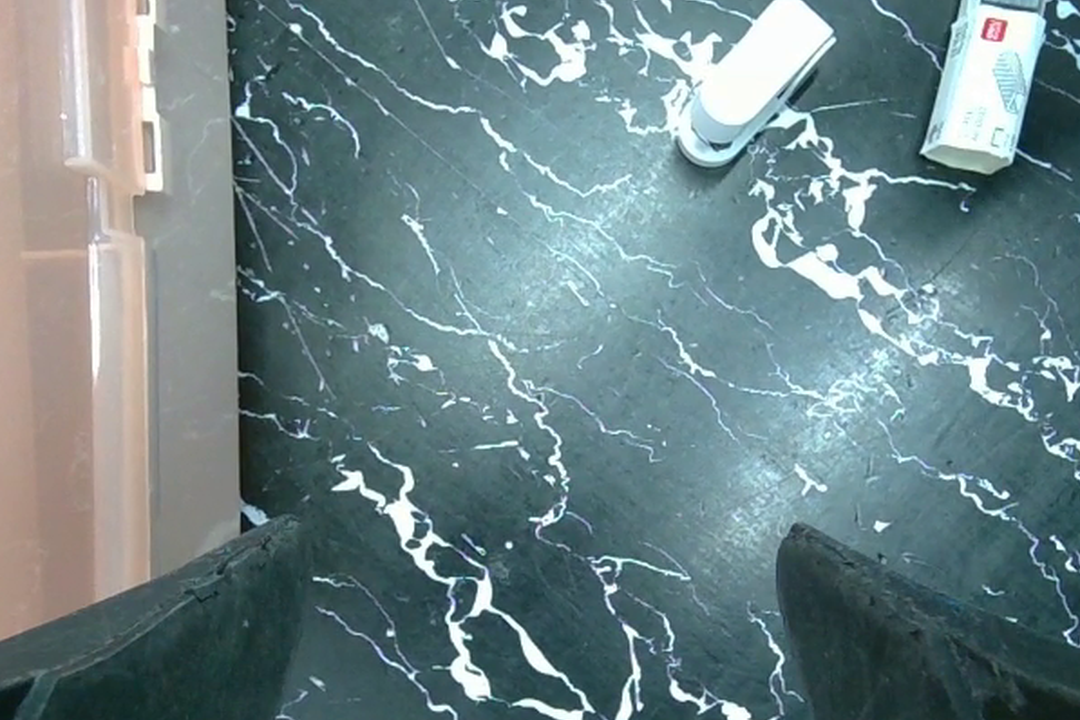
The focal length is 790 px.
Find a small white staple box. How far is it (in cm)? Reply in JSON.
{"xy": [975, 151], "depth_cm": 29.3}
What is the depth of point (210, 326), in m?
0.28
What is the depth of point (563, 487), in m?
0.32
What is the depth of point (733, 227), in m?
0.32
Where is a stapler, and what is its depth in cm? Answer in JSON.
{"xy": [762, 71], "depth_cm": 27.6}
